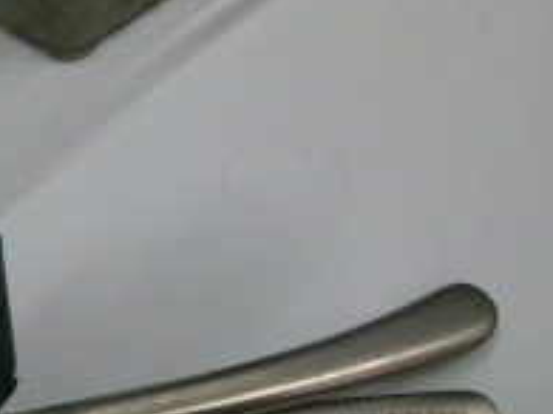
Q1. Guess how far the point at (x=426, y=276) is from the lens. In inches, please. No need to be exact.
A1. 7 inches.

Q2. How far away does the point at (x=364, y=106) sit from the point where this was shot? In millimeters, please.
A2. 221 millimeters.

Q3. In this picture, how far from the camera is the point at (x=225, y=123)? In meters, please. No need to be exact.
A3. 0.21 meters.

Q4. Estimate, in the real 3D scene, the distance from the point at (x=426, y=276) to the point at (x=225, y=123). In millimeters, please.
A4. 84 millimeters.

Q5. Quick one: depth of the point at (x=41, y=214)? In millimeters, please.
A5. 177 millimeters.

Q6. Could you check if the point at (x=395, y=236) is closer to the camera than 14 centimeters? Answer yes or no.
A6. No.

